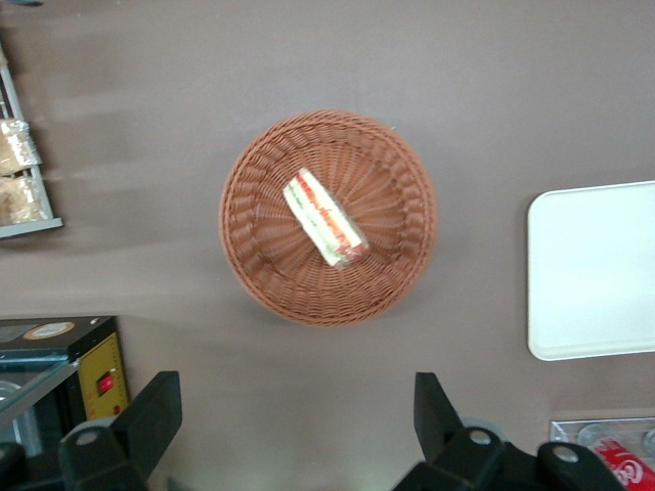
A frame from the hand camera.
Input: Which object has the greater depth, the point at (598,388) or the point at (454,93)?
Output: The point at (598,388).
Input: Please tell me the depth of the point at (159,112) as seen from the camera. In centimeters, please.
Output: 56.4 cm.
Input: Give the depth of the point at (426,99) relative to the camera. In centimeters, please.
Output: 55.4 cm.
